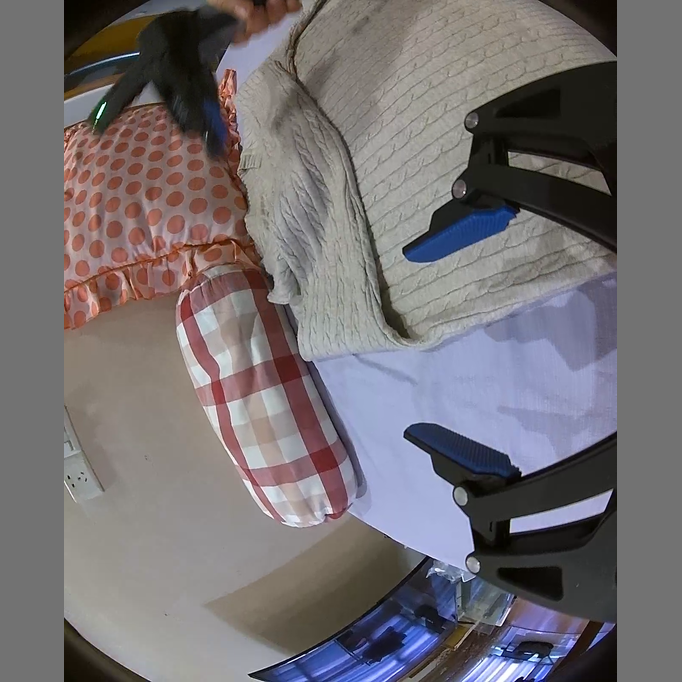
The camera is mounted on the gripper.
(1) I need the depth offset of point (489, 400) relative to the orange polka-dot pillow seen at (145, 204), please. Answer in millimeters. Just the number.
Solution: -105
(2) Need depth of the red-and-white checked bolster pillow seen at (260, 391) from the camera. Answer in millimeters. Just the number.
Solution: 323
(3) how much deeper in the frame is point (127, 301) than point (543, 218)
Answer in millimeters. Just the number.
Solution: 209
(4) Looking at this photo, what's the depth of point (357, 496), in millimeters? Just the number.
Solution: 407
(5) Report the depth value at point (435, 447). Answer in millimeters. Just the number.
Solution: 89
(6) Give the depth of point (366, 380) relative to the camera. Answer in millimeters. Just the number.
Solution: 279
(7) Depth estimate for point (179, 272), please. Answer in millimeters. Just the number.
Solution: 353
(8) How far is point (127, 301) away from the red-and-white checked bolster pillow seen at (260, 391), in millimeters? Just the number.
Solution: 269
